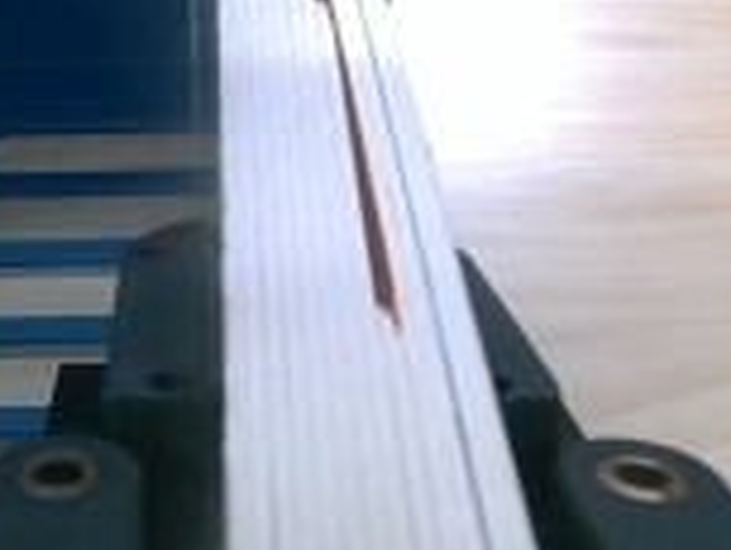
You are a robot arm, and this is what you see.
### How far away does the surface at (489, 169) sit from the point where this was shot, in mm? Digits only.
279

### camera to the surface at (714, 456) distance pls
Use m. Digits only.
0.229

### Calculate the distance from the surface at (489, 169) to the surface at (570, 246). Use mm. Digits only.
31

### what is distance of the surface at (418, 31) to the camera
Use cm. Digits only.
31.5

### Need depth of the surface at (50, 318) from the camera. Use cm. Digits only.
22.3

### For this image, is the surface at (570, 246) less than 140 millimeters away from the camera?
no

